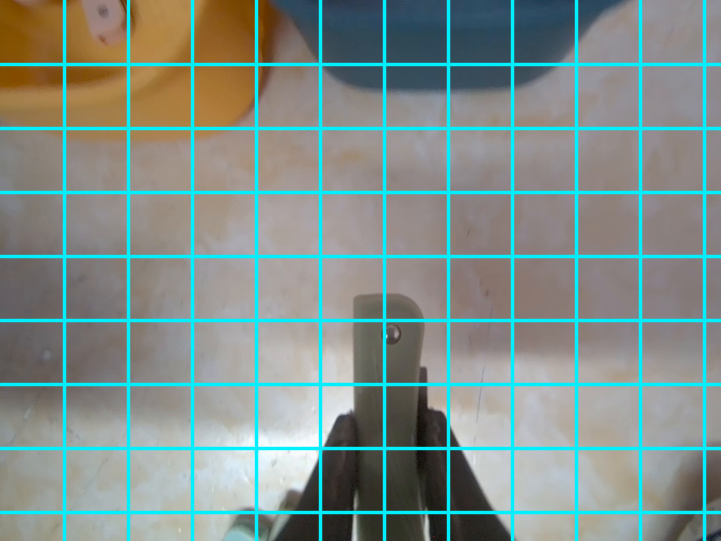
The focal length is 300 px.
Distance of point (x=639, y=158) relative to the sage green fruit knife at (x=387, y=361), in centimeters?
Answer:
17 centimetres.
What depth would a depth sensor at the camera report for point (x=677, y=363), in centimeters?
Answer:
14 centimetres.
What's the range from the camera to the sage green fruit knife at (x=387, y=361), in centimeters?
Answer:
9 centimetres.
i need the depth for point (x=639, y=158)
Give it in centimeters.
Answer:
15 centimetres.
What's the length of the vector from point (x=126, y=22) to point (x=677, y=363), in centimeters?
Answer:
35 centimetres.
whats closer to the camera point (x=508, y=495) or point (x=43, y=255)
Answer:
Point (x=508, y=495).
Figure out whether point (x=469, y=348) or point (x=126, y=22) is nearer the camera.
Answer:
Point (x=469, y=348).
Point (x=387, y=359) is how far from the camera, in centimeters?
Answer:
9 centimetres.
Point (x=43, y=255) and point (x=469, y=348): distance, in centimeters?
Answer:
26 centimetres.
